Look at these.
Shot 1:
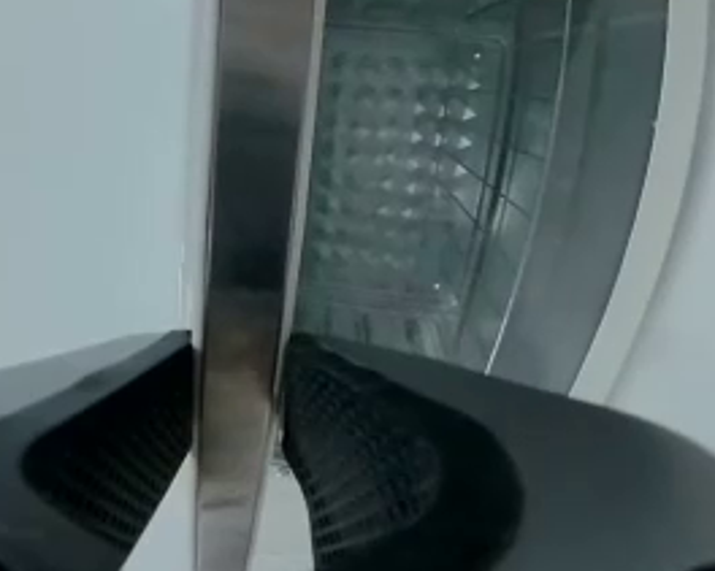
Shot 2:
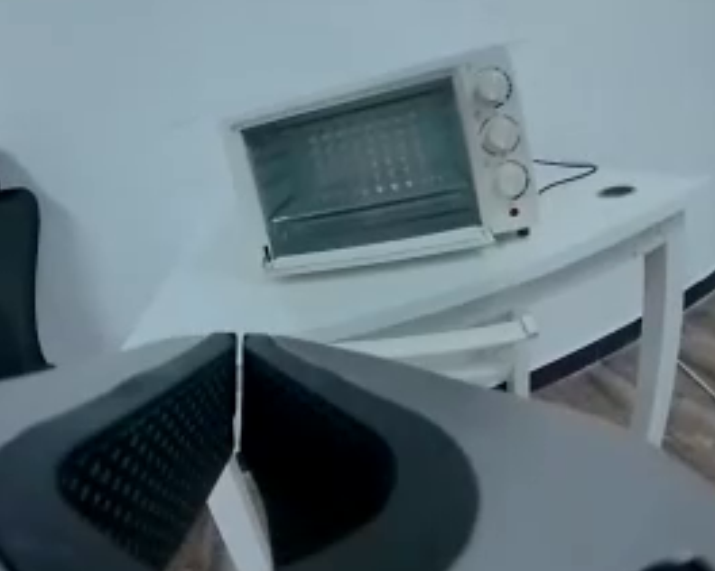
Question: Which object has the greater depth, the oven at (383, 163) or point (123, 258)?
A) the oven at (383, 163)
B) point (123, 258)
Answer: B

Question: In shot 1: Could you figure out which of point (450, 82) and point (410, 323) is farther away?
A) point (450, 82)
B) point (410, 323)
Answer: B

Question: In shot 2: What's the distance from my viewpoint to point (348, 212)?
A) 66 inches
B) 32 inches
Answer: B

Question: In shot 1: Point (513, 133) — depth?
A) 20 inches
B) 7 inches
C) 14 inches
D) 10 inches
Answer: C

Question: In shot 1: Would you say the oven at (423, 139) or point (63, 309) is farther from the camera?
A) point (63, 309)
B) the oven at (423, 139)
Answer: A

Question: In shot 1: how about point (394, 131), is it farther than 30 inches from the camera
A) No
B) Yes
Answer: A

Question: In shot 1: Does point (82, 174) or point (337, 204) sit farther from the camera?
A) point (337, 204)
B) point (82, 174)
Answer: B

